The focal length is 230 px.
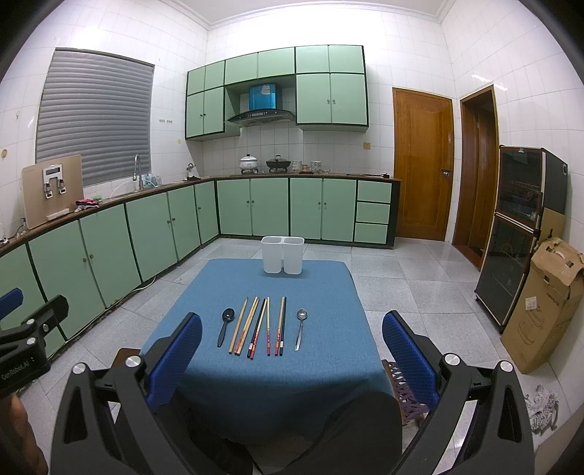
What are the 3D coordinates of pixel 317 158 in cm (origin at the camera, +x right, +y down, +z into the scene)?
(33.0, -117.4, 271.6)

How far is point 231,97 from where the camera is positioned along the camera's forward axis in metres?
2.375

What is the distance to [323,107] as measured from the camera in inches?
81.36

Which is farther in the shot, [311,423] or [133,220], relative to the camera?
[133,220]

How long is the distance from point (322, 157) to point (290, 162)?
1.492ft

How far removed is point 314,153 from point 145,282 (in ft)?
7.986

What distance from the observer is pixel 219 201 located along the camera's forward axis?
266.0 cm

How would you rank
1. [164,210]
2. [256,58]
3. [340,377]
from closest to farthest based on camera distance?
[340,377] → [164,210] → [256,58]

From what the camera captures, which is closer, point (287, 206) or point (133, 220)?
point (133, 220)

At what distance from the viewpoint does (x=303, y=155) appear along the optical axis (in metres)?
2.742

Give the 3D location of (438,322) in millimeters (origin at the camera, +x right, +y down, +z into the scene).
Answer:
(969, 487, 1197)

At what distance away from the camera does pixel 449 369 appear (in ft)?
0.202

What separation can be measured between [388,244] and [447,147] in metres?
1.626

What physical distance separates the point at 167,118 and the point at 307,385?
302.8 centimetres

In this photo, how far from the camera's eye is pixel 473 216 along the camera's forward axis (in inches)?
90.56

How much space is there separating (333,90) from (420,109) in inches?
48.55

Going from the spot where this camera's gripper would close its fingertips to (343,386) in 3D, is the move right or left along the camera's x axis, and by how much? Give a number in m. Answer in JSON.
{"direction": "right", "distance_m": 0.106}

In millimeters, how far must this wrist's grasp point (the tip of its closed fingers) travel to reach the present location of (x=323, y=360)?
387

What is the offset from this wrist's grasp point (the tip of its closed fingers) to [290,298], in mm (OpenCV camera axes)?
(-6, 115, 552)

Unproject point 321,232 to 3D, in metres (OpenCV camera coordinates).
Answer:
(0.329, -0.191, 2.510)

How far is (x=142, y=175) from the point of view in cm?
197.4

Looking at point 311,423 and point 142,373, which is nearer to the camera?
point 142,373

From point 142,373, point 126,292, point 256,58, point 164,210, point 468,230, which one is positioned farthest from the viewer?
point 468,230

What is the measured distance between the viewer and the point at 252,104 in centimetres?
234.4

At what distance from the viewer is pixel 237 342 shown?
0.499 meters

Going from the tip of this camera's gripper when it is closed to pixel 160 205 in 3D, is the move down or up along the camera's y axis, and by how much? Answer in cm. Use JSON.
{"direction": "up", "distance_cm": 42.5}

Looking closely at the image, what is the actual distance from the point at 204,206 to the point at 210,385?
7.574 feet
